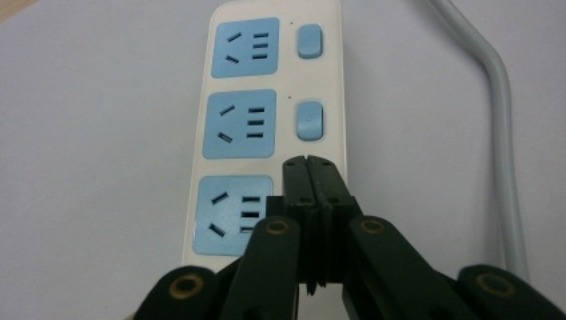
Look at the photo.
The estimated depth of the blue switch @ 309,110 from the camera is 5 in.
